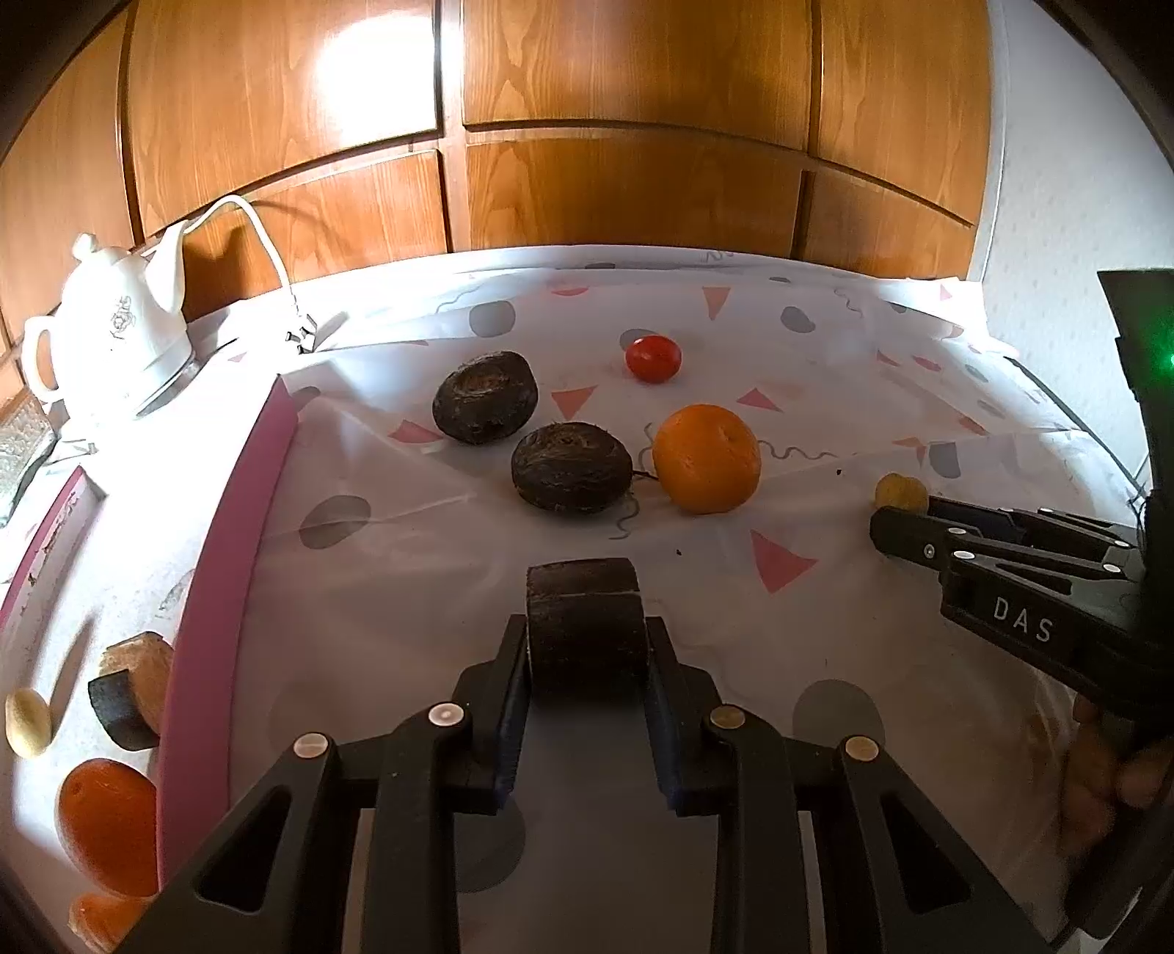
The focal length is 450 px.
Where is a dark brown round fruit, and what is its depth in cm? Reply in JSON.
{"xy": [486, 398], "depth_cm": 18.2}
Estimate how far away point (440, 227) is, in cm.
35.9
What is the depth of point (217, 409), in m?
0.183
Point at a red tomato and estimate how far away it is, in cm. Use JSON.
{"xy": [654, 356], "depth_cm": 23.4}
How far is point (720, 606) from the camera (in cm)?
13.2
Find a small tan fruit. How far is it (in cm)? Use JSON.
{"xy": [899, 492], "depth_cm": 15.4}
